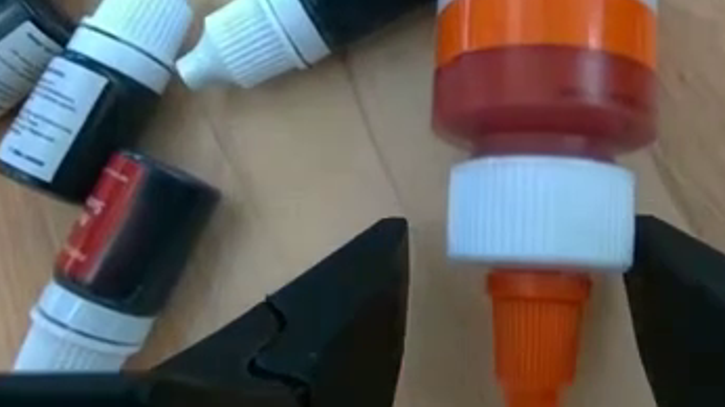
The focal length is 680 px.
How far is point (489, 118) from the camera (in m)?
0.093
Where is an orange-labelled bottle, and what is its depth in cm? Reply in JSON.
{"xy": [545, 24], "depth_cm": 9.2}
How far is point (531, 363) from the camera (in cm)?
9.2
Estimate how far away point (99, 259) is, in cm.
10.4
